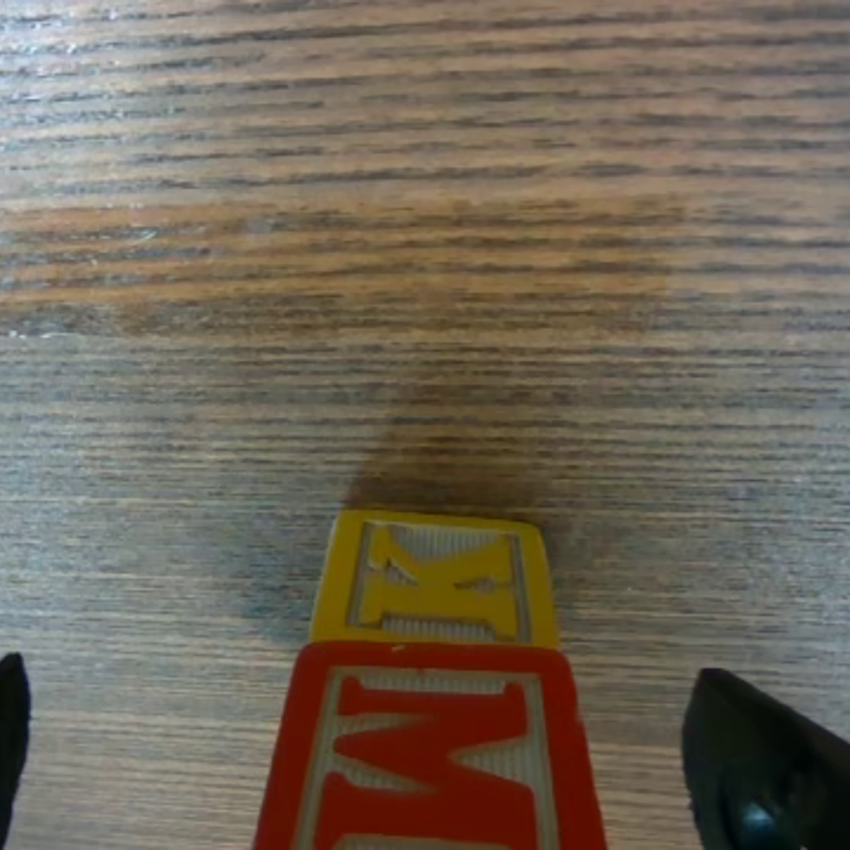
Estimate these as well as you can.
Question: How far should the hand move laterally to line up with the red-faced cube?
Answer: 0.7 cm right

